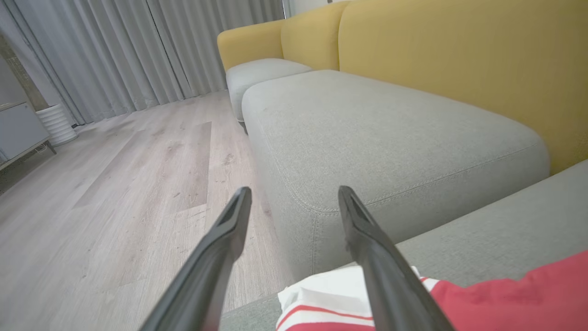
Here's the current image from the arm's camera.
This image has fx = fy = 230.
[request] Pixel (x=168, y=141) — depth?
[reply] Somewhere near 170.0cm.
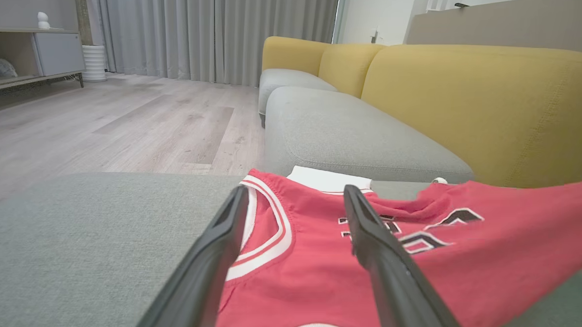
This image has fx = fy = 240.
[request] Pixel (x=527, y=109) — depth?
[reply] Somewhere near 59.1cm.
